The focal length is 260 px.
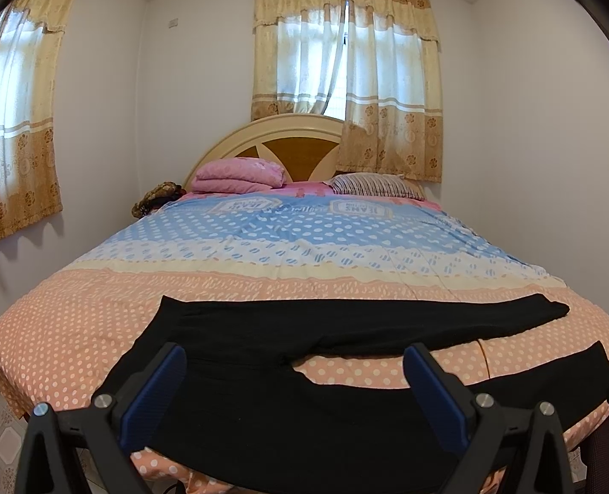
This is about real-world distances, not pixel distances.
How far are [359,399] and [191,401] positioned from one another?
193mm

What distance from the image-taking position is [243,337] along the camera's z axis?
0.36 meters

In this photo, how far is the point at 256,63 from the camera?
1.63 m

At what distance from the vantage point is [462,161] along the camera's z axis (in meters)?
1.83

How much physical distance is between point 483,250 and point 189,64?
2.37m

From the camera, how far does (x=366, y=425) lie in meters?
0.22

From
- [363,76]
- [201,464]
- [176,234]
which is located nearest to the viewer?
[201,464]

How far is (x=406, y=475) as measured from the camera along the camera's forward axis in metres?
0.16

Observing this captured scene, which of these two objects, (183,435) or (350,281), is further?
(350,281)

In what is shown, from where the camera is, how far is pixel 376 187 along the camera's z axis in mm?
1612

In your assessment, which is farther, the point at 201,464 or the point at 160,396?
the point at 201,464

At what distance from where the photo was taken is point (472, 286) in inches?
20.98

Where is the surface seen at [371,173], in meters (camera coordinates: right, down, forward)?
(0.473, -0.522, 1.746)

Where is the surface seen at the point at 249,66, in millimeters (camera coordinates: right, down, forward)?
(-411, -1448, 1670)

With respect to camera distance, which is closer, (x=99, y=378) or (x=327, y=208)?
(x=99, y=378)

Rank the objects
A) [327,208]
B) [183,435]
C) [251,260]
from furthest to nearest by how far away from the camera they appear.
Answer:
[327,208], [251,260], [183,435]

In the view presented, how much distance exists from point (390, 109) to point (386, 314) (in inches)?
70.44

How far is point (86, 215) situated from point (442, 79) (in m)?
2.91

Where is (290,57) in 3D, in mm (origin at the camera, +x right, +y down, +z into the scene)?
(-86, -1466, 1612)

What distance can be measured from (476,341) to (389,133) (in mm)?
1767

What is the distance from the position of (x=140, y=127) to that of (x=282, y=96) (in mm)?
1273

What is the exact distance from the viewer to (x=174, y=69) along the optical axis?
1642 millimetres

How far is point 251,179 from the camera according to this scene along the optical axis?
1550 millimetres
